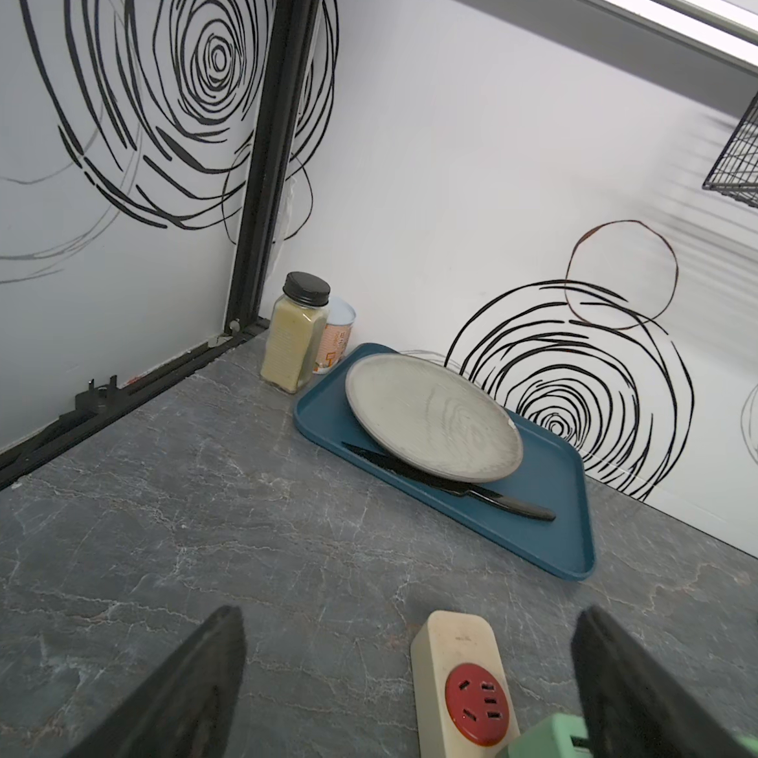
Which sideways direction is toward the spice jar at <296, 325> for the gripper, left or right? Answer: left
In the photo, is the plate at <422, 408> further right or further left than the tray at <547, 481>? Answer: left
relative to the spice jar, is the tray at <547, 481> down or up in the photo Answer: down
